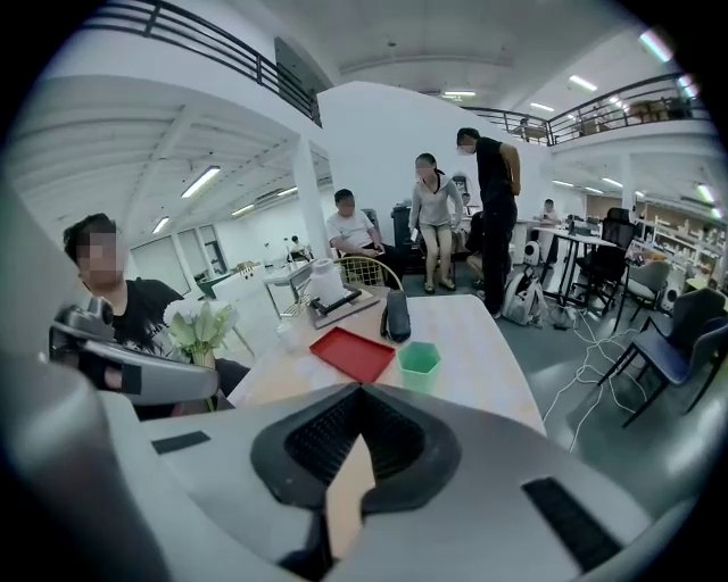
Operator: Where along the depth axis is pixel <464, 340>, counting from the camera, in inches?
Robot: 14 inches.
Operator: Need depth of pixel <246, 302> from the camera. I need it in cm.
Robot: 330 centimeters.
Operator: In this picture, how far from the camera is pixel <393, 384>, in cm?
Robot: 30 centimeters.
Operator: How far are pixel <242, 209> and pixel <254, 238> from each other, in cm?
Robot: 94 centimeters.
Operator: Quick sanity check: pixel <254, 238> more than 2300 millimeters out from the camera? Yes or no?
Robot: Yes.
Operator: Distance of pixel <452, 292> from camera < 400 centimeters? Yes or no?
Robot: Yes.
